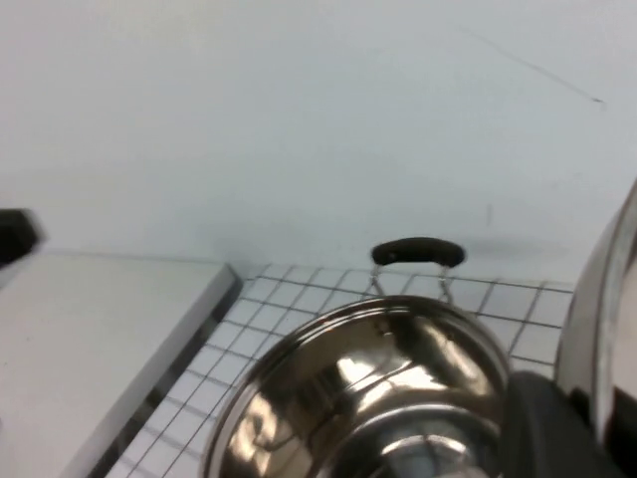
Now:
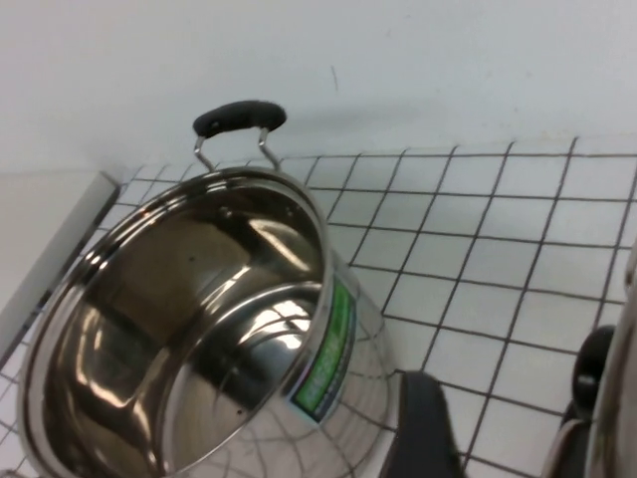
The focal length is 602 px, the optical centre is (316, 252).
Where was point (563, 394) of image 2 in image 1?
out of view
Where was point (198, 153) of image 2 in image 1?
[373, 279]
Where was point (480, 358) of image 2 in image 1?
out of view
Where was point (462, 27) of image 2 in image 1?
[627, 189]
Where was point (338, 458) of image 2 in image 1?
out of view
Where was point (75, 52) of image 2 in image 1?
[241, 165]
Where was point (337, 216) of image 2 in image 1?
hidden
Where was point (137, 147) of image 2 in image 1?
[270, 248]
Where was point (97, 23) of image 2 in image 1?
[270, 146]
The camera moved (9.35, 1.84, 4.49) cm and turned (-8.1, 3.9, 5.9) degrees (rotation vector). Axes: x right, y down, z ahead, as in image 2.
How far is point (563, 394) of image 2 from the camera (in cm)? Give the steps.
In image 1: out of view, so can't triangulate
Estimated depth: about 35.4 cm
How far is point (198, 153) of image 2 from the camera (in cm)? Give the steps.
In image 1: (373, 279)
Lens distortion: small
Without the rotation = (373, 279) rotated by (8.1, -3.9, -5.9) degrees = (330, 190)
Shift in x = 330 - 198 = 132 px
Pixels from centre = 330 - 316 = 14 px
Depth = (focal length * move right - pixels from centre * move ahead) / shift = (602 * 9.35 - 14 * 4.49) / 132 = (5628.7 - 62.86) / 132 = 5565.84 / 132 = 42.2 cm
